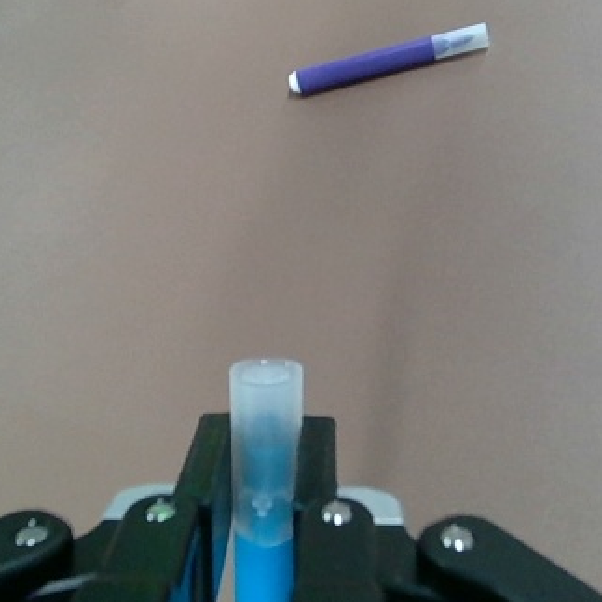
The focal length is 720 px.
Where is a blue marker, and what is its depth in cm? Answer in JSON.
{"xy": [429, 49], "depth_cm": 46.4}
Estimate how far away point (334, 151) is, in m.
0.45
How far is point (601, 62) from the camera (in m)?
0.44
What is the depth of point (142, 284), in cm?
43.5
